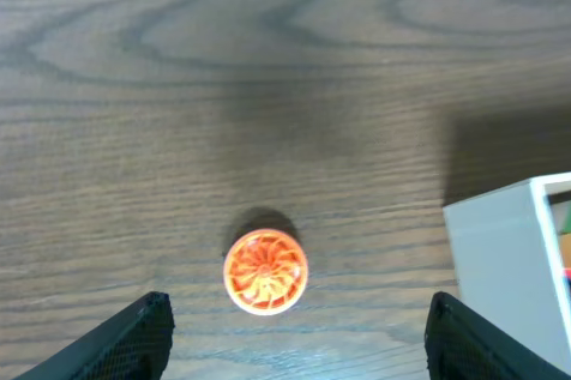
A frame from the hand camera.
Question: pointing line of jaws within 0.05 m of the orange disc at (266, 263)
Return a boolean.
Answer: false

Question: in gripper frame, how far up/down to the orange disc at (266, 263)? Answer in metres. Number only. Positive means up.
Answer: -0.083

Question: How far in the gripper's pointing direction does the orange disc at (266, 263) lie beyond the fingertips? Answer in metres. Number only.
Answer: 0.123

